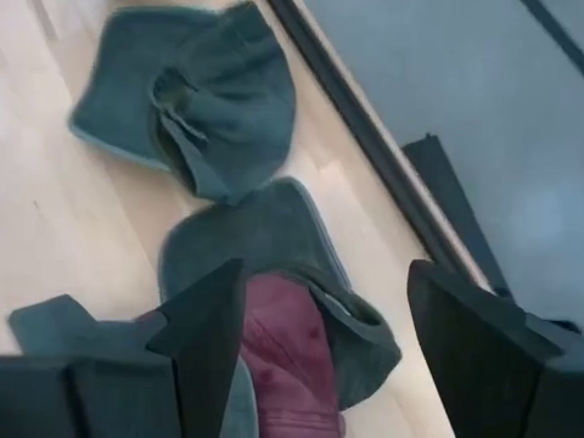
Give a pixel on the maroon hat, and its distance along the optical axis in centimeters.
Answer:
(287, 353), 30.3 centimeters

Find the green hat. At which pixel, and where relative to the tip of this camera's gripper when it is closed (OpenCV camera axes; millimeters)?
(253, 237), offset (-46, 0, 266)

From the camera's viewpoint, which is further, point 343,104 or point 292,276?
point 343,104

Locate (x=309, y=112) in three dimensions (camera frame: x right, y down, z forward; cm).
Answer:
(1.9, -11.4, 42.4)

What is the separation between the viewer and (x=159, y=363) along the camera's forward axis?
0.056m

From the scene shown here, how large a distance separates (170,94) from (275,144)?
124 millimetres

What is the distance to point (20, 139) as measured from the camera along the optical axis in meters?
0.397

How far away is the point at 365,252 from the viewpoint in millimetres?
390

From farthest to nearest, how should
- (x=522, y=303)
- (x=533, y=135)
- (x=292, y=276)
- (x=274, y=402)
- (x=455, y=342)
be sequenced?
(x=533, y=135)
(x=522, y=303)
(x=292, y=276)
(x=274, y=402)
(x=455, y=342)

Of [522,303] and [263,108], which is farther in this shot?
[522,303]

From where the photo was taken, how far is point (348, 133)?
42.1 centimetres

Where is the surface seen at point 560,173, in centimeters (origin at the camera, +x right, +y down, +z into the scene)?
(93.4, -15.9, 136.9)

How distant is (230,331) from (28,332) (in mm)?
265

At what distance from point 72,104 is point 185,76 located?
0.408 feet

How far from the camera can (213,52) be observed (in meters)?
0.394

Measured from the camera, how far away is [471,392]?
0.248 ft

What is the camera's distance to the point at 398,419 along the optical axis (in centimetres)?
35.4

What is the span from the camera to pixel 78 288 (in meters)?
0.366

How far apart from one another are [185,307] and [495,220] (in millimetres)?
1415
